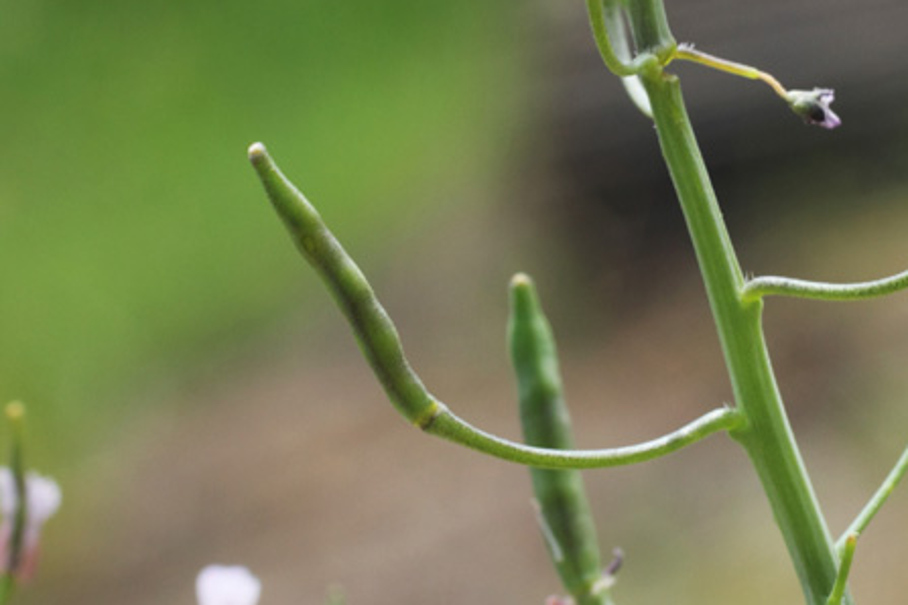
- object length the green seed pod at pixel (549, 435): 0.6 in.
